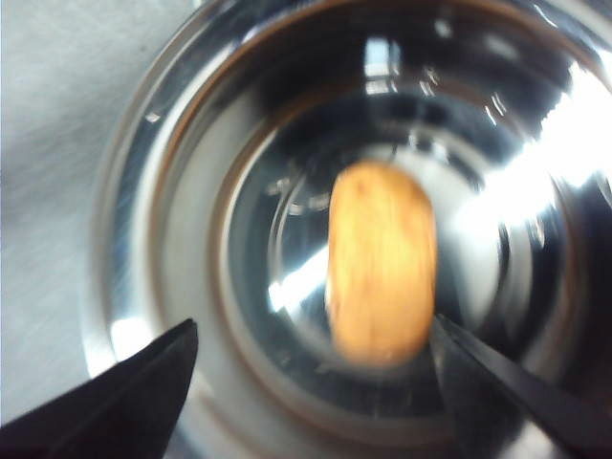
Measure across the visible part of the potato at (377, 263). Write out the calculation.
Actual size ~ 4.7 cm
Edges: (328, 262), (436, 266)
Size in the image = sqrt((436 - 328)**2 + (266 - 262)**2) = 108 px
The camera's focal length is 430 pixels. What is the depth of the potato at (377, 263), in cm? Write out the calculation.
Distance from the camera = focal length * actual size / size in the image = 430 * 4.7 / 108 = 18.7 cm
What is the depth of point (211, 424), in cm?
17.2
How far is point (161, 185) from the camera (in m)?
0.178
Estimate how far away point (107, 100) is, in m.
0.321
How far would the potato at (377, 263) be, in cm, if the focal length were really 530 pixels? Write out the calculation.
Distance from the camera = focal length * actual size / size in the image = 530 * 4.7 / 108 = 23.1 cm
